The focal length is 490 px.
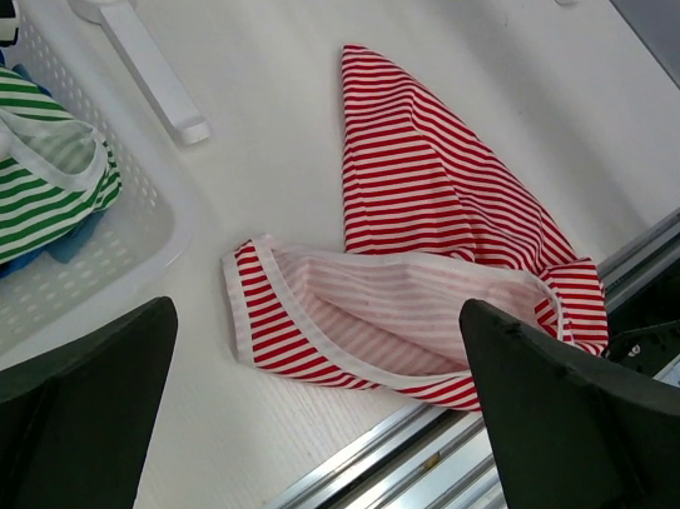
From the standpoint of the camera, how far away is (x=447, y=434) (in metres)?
0.430

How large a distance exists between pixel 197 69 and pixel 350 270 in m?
0.249

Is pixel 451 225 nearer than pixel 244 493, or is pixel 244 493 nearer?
pixel 244 493

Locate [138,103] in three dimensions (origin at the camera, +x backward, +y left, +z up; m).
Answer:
(-0.444, 0.187, 0.140)

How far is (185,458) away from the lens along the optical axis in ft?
1.227

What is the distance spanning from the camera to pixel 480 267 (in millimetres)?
422

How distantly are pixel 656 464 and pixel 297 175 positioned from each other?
42.2 centimetres

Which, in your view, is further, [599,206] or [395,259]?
[599,206]

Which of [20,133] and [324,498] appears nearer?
[20,133]

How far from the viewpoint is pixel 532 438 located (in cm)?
10.1

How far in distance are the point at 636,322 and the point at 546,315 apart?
5.94 inches

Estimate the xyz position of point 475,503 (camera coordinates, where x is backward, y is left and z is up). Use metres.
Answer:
(-0.419, -0.115, -0.213)

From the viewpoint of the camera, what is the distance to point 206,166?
444mm

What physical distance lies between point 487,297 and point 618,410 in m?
0.365

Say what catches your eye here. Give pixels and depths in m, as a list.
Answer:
- white basket (152,236): 0.353 m

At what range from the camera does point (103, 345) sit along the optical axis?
0.333 feet

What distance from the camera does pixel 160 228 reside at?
32.7 cm

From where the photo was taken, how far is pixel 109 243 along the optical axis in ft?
1.319
